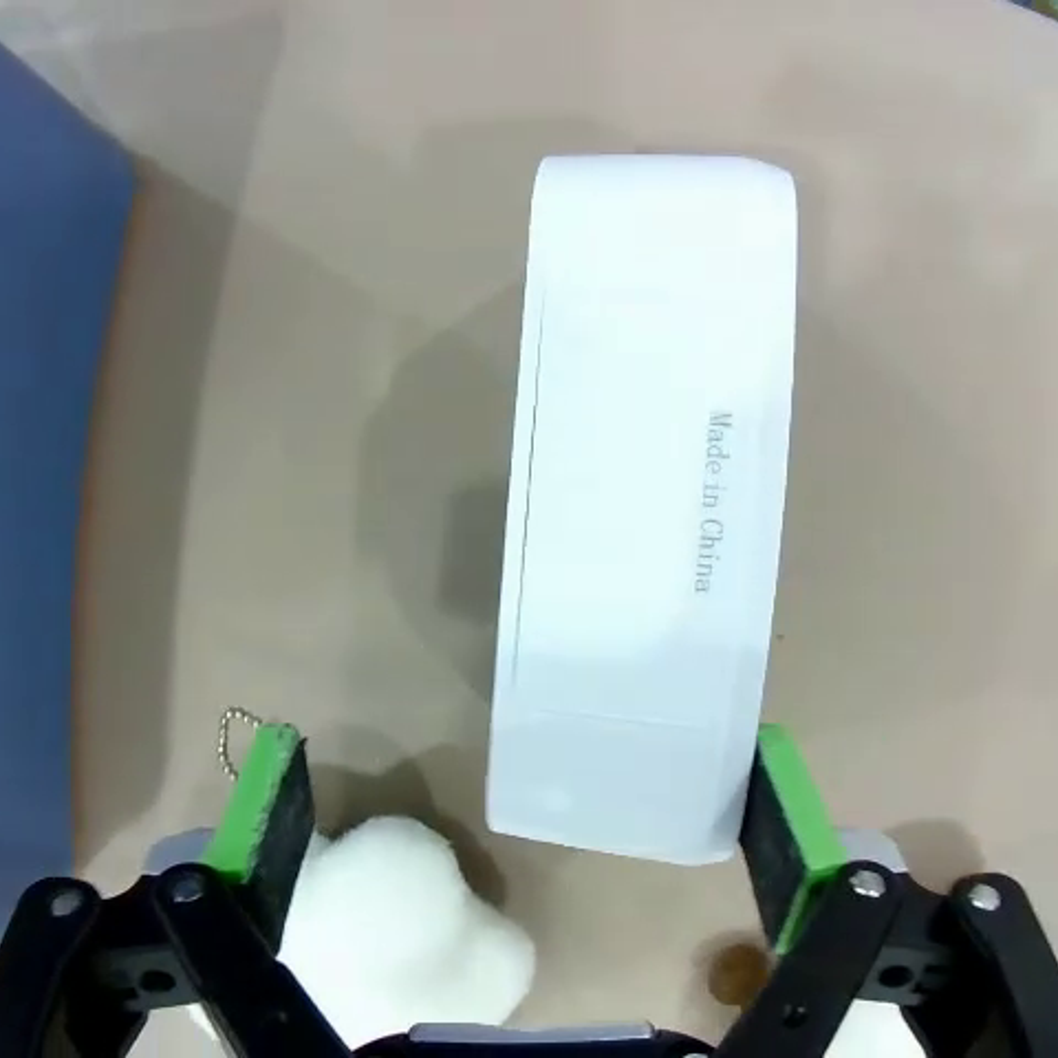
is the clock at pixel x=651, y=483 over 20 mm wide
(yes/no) yes
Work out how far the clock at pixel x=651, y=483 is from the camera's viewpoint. about 129 mm
